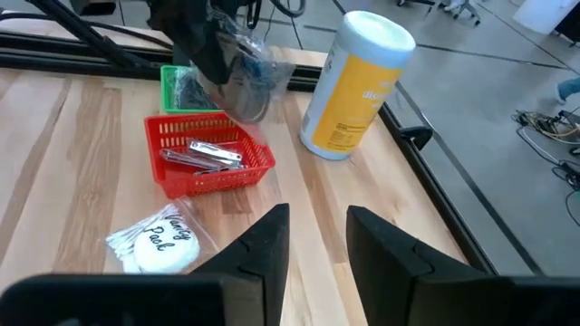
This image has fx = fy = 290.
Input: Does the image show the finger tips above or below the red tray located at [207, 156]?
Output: The finger tips appear below the red tray located at [207, 156] in the image.
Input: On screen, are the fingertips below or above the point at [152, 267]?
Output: In the photo, the fingertips are above the point at [152, 267].
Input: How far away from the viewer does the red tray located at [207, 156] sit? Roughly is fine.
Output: 434 millimetres or so.
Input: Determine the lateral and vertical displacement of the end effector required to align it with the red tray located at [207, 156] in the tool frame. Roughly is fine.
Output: The sideways and vertical offset from the gripper's axis to the red tray located at [207, 156] is 133 millimetres to the left and 85 millimetres down.
